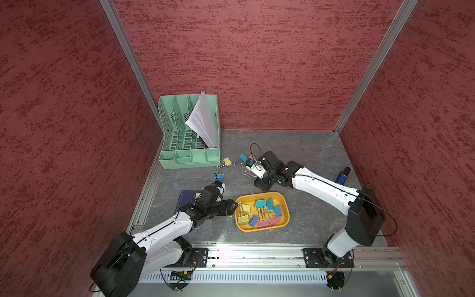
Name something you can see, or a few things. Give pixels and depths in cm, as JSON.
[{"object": "teal binder clip", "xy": [270, 202], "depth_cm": 88.7}, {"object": "yellow plastic storage box", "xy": [261, 211], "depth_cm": 87.6}, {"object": "olive yellow binder clip", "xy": [245, 208], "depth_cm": 86.8}, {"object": "yellow binder clip", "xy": [242, 219], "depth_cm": 83.5}, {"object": "teal white binder clip", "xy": [259, 204], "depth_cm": 89.1}, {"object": "pink binder clip back", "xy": [265, 223], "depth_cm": 84.5}]
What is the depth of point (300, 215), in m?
0.877
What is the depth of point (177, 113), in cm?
105.7
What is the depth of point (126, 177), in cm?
86.0
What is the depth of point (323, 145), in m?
1.155
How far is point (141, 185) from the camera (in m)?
0.999
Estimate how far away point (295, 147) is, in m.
1.153
